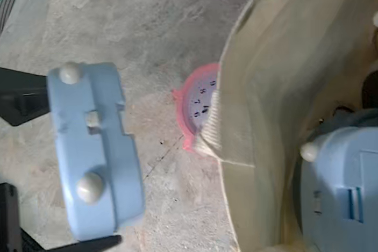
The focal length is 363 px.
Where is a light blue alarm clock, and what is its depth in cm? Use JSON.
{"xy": [98, 137], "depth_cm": 18.7}
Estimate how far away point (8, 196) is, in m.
0.251
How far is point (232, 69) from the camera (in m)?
0.230
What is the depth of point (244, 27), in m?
0.228
